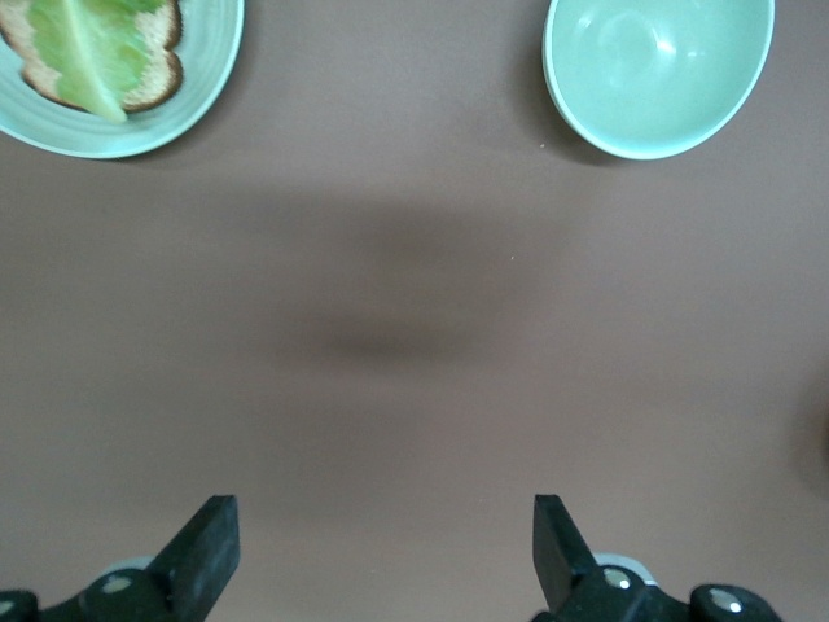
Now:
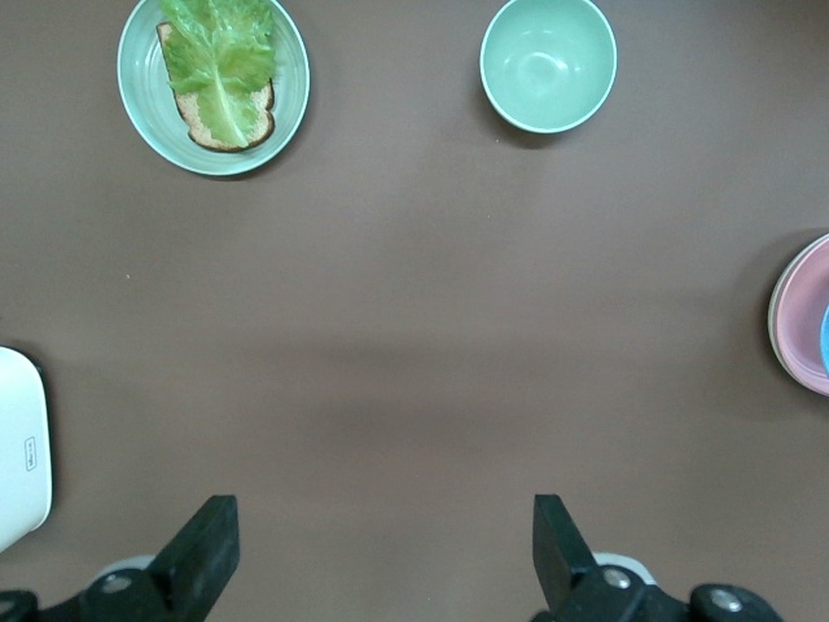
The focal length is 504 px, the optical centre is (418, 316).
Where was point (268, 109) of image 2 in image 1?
[170, 48]
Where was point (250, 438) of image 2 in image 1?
[147, 518]
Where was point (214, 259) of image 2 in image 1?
[85, 280]
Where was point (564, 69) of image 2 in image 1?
[669, 49]
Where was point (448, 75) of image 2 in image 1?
[482, 28]
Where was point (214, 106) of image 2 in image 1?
[61, 34]
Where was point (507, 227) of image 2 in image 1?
[535, 276]
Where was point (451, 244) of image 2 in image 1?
[452, 292]
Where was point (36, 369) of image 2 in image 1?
out of view
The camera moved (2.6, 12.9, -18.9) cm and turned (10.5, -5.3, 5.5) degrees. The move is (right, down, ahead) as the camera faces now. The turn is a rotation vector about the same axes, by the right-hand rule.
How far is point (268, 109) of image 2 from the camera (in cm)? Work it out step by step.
Same point in image 1: (170, 48)
Lens distortion: small
Without the rotation = (170, 48) rotated by (-10.5, 5.3, -5.5) degrees = (223, 184)
Shift in y = 184 − 109 = 75 px
Pixels from centre = 184 − 316 = -132 px
Depth = (focal length × move down − pixels from centre × move ahead) ÷ shift = (504 × 12.9 − (-132) × (-18.9)) ÷ 75 = (6501.6 − 2494.8) ÷ 75 = 4006.8 ÷ 75 = 53.4 cm
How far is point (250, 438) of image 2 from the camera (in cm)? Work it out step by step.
Same point in image 1: (147, 518)
Lens distortion: small
Without the rotation = (147, 518) rotated by (-10.5, 5.3, -5.5) degrees = (207, 648)
Shift in y = 648 − 438 = 210 px
Pixels from centre = 648 − 316 = 332 px
Depth = (focal length × move down − pixels from centre × move ahead) ÷ shift = (504 × 12.9 − 332 × (-18.9)) ÷ 210 = (6501.6 − (-6274.8)) ÷ 210 = 12776.4 ÷ 210 = 60.8 cm
